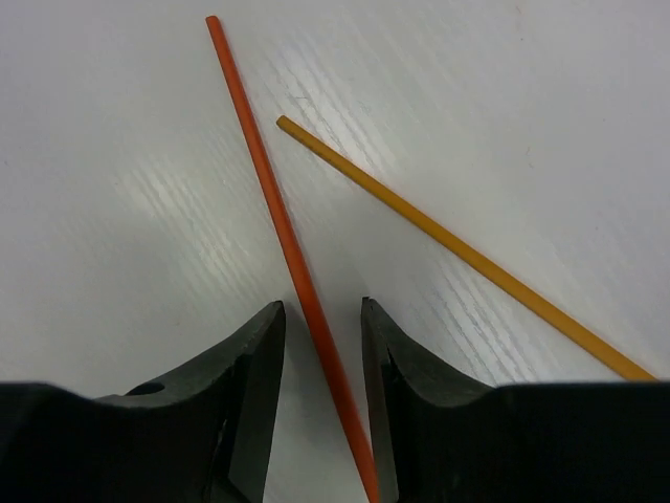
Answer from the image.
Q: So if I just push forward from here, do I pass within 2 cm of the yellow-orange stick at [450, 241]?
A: No
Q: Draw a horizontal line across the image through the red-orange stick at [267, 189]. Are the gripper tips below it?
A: Yes
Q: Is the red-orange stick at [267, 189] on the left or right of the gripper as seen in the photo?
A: Left
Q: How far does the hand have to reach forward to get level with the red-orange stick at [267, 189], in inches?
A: 1.2 in
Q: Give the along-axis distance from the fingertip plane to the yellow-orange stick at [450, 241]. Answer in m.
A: 0.015 m
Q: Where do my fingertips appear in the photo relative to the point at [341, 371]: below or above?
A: Above
